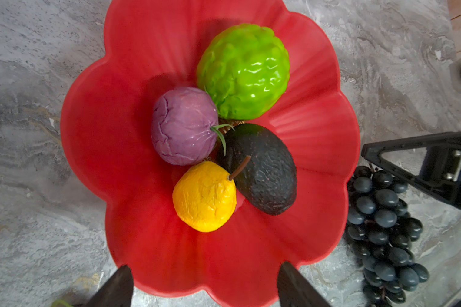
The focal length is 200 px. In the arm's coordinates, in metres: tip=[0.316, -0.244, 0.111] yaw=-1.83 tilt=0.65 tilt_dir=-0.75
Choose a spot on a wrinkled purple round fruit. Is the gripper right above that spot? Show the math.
Wrinkled purple round fruit: pixel (184, 125)
Spot straight below the gripper: (170, 235)
Offset right in the image ≈ 0.001 m
Offset up in the image ≈ 0.077 m
Image right, in the arm's axes = (cos(yaw), sin(yaw)) = (cos(-1.83), sin(-1.83)) = (-0.256, -0.967)
Image up, in the arm's axes = (-sin(yaw), cos(yaw)) = (0.967, -0.256)
Move = offset right × image right + offset up × image up = 0.001 × (-0.256, -0.967) + 0.077 × (0.967, -0.256) = (0.074, -0.021) m
Goal = tip + move = (0.316, -0.244) + (0.074, -0.021) = (0.390, -0.265) m
Length of the move = √(0.074² + (-0.021)²) = 0.077 m
Lined up (within 0.02 m)? 0.077 ≥ 0.02, so no
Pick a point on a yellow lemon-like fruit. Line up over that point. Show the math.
Yellow lemon-like fruit: pixel (203, 197)
Spot straight below the gripper: (170, 235)
Offset right in the image ≈ 0.018 m
Offset up in the image ≈ 0.030 m
Image right, in the arm's axes = (cos(yaw), sin(yaw)) = (cos(-1.83), sin(-1.83)) = (-0.256, -0.967)
Image up, in the arm's axes = (-sin(yaw), cos(yaw)) = (0.967, -0.256)
Move = offset right × image right + offset up × image up = 0.018 × (-0.256, -0.967) + 0.030 × (0.967, -0.256) = (0.024, -0.025) m
Goal = tip + move = (0.316, -0.244) + (0.024, -0.025) = (0.340, -0.269) m
Length of the move = √(0.024² + (-0.025)²) = 0.035 m
Lined up before the move (within 0.02 m)? 0.035 ≥ 0.02, so no
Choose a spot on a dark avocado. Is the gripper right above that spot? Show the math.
Dark avocado: pixel (263, 170)
Spot straight below the gripper: (170, 235)
Offset right in the image ≈ 0.066 m
Offset up in the image ≈ 0.048 m
Image right, in the arm's axes = (cos(yaw), sin(yaw)) = (cos(-1.83), sin(-1.83)) = (-0.256, -0.967)
Image up, in the arm's axes = (-sin(yaw), cos(yaw)) = (0.967, -0.256)
Move = offset right × image right + offset up × image up = 0.066 × (-0.256, -0.967) + 0.048 × (0.967, -0.256) = (0.030, -0.076) m
Goal = tip + move = (0.316, -0.244) + (0.030, -0.076) = (0.346, -0.320) m
Length of the move = √(0.030² + (-0.076)²) = 0.082 m
Lined up (within 0.02 m)? 0.082 ≥ 0.02, so no
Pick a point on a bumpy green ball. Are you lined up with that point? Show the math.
Bumpy green ball: pixel (244, 72)
Spot straight below the gripper: (170, 235)
Offset right in the image ≈ 0.042 m
Offset up in the image ≈ 0.114 m
Image right, in the arm's axes = (cos(yaw), sin(yaw)) = (cos(-1.83), sin(-1.83)) = (-0.256, -0.967)
Image up, in the arm's axes = (-sin(yaw), cos(yaw)) = (0.967, -0.256)
Move = offset right × image right + offset up × image up = 0.042 × (-0.256, -0.967) + 0.114 × (0.967, -0.256) = (0.099, -0.070) m
Goal = tip + move = (0.316, -0.244) + (0.099, -0.070) = (0.415, -0.314) m
Length of the move = √(0.099² + (-0.070)²) = 0.121 m
Lined up (within 0.02 m)? 0.121 ≥ 0.02, so no
